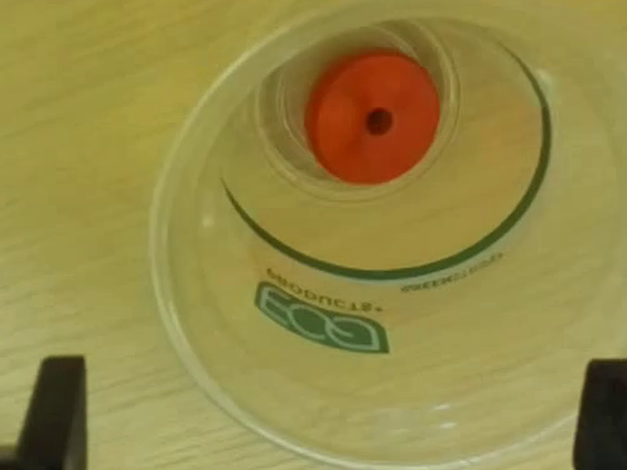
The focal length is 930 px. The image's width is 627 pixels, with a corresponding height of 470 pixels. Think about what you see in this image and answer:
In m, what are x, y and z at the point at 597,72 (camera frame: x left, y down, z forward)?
(-0.076, -0.044, 0.270)

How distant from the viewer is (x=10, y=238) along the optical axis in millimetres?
277

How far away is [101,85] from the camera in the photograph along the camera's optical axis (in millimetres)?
260

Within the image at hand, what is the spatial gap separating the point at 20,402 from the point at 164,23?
0.451 feet

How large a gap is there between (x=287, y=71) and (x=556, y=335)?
12.0 cm

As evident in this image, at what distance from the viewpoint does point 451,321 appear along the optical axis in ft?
0.980

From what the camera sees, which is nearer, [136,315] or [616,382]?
[616,382]

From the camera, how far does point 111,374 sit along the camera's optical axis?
29.9 cm

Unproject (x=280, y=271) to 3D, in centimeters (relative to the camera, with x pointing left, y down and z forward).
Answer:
(1.1, 1.1, 28.5)

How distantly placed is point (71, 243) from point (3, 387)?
0.197 feet

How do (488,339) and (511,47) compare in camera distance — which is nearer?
(511,47)

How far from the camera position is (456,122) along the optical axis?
0.273 m

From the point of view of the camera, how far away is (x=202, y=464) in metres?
0.316

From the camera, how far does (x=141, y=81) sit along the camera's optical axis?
261 mm

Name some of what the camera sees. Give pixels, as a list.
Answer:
- clear cup (437, 361)

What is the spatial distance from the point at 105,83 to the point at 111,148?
19 mm

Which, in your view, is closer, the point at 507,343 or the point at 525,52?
the point at 525,52

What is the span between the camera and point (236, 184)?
0.275 metres
